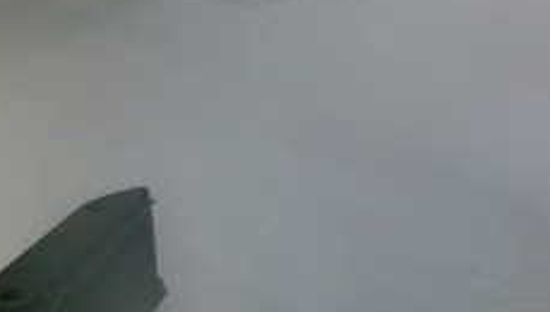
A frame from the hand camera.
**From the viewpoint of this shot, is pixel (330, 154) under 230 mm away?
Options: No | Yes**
Yes

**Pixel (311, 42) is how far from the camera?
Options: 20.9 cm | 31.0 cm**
20.9 cm

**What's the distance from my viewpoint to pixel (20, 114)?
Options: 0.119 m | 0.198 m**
0.198 m

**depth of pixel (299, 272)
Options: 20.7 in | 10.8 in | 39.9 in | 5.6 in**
5.6 in

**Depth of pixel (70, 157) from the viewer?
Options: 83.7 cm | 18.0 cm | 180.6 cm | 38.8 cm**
18.0 cm

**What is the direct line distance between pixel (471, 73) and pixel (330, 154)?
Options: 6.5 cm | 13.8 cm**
6.5 cm

